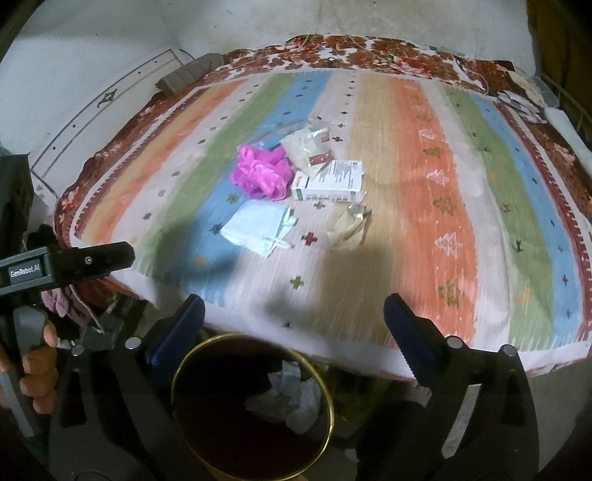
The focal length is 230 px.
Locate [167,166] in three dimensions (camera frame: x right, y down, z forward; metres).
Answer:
(-0.309, -0.166, 0.481)

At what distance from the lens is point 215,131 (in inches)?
20.60

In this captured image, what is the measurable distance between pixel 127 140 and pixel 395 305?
1.030 metres

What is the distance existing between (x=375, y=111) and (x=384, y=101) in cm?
7.6

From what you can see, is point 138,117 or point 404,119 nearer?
point 404,119

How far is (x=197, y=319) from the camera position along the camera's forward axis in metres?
0.096

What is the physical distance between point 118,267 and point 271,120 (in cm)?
47.4

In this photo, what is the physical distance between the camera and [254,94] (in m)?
0.631

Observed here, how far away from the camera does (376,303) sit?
0.236 meters

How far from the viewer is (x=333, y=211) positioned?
0.313m

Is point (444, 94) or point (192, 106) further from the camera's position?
point (192, 106)

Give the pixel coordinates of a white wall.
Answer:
(92,54)

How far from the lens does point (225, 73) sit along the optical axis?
0.875 meters

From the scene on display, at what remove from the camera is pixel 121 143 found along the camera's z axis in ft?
2.266

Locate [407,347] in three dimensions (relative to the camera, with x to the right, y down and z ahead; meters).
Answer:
(0.048, 0.048, 0.078)

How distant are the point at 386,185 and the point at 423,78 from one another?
0.643m

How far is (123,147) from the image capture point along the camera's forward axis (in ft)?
2.156

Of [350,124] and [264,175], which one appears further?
[350,124]
